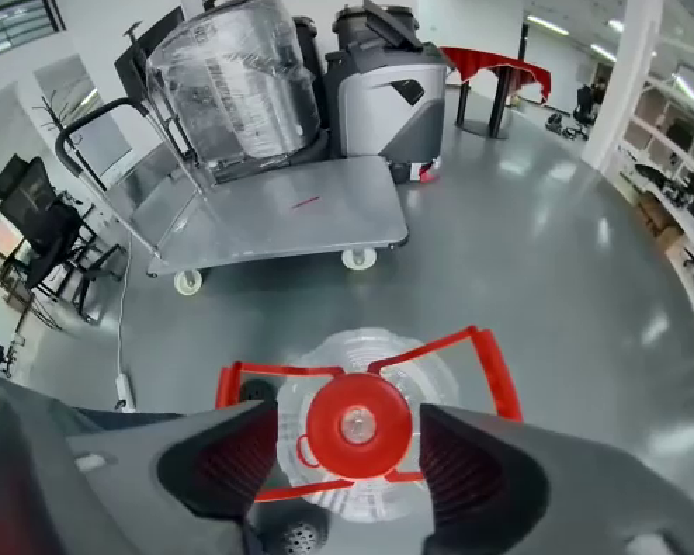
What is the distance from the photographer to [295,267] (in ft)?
2.787

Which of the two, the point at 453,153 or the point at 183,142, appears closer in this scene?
the point at 453,153

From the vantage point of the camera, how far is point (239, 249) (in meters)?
0.693

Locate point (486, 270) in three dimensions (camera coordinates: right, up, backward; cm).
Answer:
(53.9, 3.7, -74.1)

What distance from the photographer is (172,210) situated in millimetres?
1455

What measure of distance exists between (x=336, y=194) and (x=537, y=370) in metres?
0.935

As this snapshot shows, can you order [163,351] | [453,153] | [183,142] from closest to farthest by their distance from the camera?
[163,351], [453,153], [183,142]

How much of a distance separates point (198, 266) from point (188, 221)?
0.366 metres

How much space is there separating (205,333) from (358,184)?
843 millimetres

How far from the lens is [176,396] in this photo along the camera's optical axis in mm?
580

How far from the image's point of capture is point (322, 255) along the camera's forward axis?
868 millimetres

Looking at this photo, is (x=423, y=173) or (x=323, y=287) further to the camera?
(x=423, y=173)

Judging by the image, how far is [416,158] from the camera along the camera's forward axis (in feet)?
3.253

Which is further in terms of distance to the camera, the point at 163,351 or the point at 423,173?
the point at 423,173

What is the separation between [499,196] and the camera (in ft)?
3.342

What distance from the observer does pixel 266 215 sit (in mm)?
786

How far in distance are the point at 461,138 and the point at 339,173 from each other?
1.394 m

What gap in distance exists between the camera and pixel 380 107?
820 millimetres

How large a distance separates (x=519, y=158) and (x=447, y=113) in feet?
4.039

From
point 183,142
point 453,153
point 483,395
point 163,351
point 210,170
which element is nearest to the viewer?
point 483,395

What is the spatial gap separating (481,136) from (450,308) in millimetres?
1866

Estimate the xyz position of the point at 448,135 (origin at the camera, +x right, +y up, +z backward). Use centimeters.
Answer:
(86.6, 124.2, -158.8)

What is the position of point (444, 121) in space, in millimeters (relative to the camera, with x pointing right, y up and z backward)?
(984, 1618, -1848)
